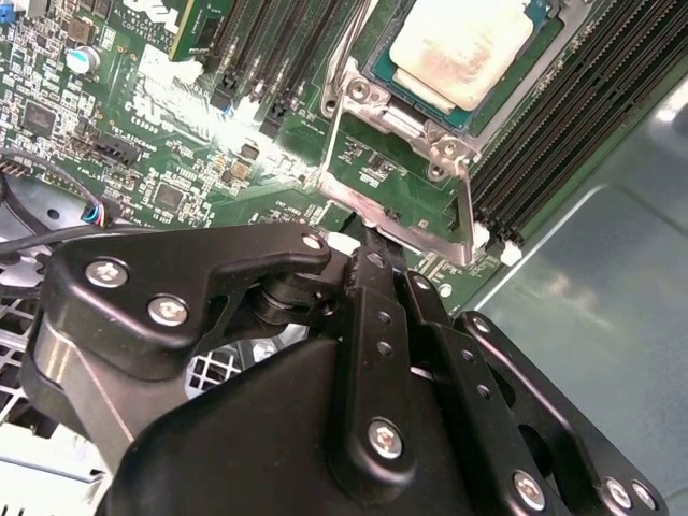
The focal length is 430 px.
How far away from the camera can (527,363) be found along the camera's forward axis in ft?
0.36

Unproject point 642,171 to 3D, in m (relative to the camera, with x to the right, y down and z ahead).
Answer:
(0.125, -0.035, 0.175)

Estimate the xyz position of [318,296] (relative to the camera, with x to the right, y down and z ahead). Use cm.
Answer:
(-0.6, 1.1, 11.4)

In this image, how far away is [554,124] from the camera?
181 mm

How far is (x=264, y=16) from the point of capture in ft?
0.51

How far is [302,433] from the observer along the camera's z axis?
64 mm

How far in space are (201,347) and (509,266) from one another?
177 millimetres

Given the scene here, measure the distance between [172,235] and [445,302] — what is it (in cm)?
17.8

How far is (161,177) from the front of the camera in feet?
0.63

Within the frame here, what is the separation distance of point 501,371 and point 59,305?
0.314 feet

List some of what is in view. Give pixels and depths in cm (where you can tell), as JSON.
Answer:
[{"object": "cover", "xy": [414, 229]}, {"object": "socket", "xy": [366, 96], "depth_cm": 16.8}, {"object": "chip", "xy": [461, 43], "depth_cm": 15.7}]

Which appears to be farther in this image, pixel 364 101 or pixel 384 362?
pixel 364 101

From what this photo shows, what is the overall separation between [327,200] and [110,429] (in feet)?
0.49

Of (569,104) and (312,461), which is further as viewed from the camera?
(569,104)

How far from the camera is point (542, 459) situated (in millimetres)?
94

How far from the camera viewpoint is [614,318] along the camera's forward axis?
0.16 metres

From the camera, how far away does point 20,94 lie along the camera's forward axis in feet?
0.56

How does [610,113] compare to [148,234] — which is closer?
[148,234]
